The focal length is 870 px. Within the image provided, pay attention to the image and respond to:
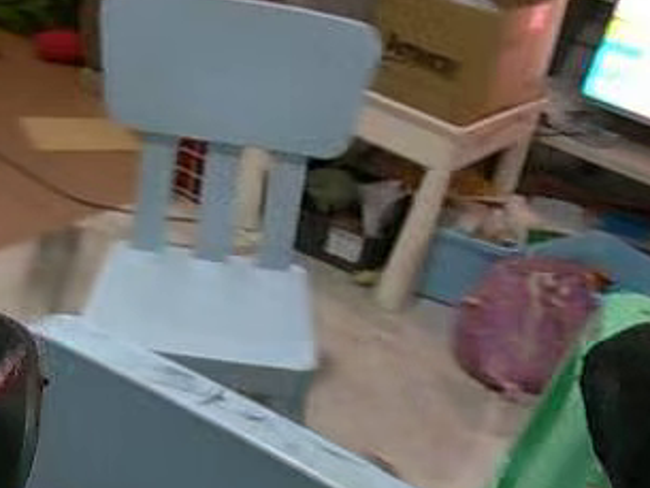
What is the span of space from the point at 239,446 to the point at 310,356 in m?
0.697

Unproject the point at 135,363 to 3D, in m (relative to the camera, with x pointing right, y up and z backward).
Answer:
(-0.088, -0.055, -0.396)

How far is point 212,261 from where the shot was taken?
122.7cm

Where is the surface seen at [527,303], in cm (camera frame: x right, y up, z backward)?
(36.3, -11.0, -160.9)

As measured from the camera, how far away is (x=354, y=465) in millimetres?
364

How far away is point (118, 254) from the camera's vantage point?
1188mm

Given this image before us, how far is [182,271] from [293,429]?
0.829m

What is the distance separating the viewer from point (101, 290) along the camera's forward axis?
109.5 cm

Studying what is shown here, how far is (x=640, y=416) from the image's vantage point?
94 millimetres

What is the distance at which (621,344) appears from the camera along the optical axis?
102 millimetres

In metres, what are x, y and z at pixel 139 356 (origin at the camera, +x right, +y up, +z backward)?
(-0.087, -0.053, -0.401)

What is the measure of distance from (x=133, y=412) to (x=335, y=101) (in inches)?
33.23

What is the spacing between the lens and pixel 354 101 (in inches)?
46.76

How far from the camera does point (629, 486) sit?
9.6 centimetres

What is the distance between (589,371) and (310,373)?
94.7 cm

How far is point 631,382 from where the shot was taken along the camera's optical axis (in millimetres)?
97
